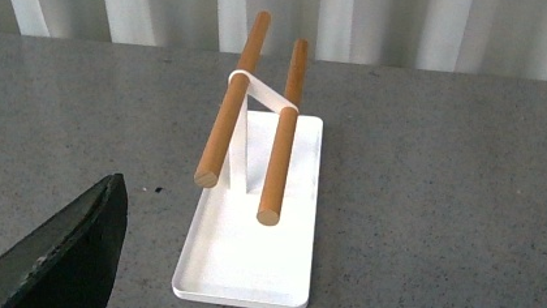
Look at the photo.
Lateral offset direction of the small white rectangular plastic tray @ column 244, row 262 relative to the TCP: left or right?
Confirmed: left.
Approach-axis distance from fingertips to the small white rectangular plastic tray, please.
Close to 226mm.
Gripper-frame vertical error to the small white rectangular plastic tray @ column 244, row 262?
It's 275mm down in the gripper's frame.
